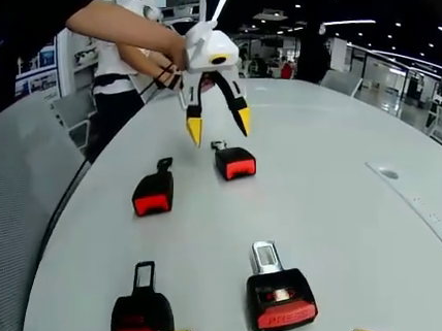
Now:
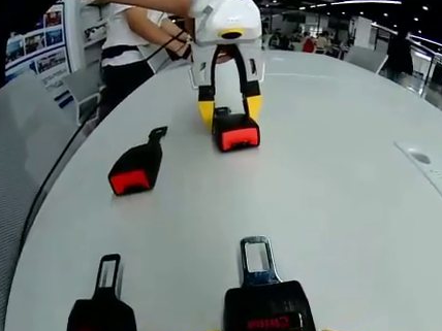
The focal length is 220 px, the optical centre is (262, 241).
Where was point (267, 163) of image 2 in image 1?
[264, 186]
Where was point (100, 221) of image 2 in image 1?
[125, 236]
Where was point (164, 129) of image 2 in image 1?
[170, 160]
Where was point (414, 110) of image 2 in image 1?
[387, 130]
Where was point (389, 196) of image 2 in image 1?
[362, 208]
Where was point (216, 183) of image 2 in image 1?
[224, 205]
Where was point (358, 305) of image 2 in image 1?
[343, 287]
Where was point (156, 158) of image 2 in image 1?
[169, 184]
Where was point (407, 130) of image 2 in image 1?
[379, 150]
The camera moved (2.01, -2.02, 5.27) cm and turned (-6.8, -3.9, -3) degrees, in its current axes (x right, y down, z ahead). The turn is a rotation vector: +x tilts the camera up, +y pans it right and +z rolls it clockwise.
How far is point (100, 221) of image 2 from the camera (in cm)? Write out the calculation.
Match in image 1: (125, 236)
Lens distortion: too large to triangulate
Depth by eye ≈ 18.1 cm
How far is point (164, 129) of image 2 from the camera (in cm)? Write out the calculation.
Match in image 1: (170, 160)
Lens distortion: too large to triangulate
Depth by eye ≈ 28.1 cm
